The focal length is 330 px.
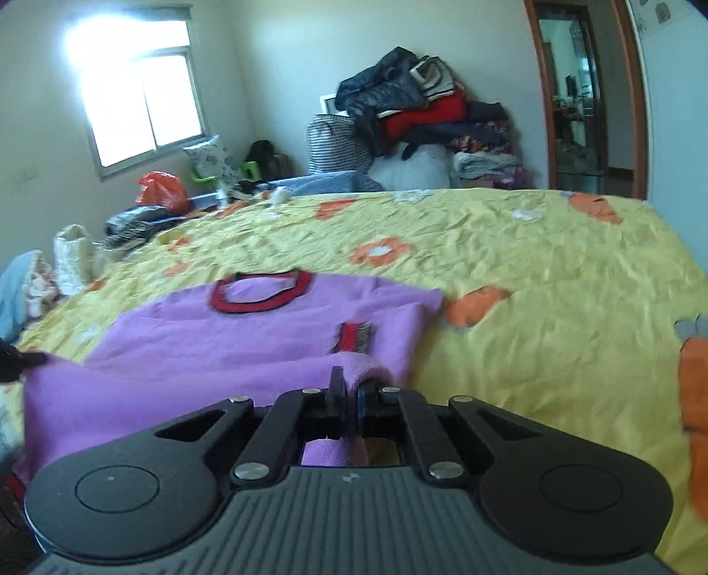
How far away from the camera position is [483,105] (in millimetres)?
1729

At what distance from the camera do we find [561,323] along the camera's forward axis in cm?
26.4

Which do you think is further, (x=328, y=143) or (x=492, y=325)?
(x=328, y=143)

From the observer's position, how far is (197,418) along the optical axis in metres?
0.07

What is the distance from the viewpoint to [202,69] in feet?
7.37

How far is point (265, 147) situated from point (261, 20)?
4.343 ft

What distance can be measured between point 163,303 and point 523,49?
2444mm

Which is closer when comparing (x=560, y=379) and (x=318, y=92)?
(x=560, y=379)

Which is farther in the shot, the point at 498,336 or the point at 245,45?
the point at 245,45

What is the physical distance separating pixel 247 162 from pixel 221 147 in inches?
10.69

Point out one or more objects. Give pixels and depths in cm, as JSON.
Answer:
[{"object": "red collar", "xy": [260, 292], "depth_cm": 43.8}, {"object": "yellow flowered bedsheet", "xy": [531, 266], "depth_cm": 36.3}, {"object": "crinkled yellow bedspread", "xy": [553, 283], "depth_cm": 32.0}]

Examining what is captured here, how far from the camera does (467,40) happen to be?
5.436 feet

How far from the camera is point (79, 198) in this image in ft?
5.40

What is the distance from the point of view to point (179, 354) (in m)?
0.36

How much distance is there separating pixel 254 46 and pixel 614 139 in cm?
383.2

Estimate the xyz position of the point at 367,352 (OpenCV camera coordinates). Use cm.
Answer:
(1.4, 4.9, 28.9)

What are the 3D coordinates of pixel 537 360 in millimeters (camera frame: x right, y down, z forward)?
(152, 52, 237)

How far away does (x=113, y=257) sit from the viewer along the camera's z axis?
0.83m
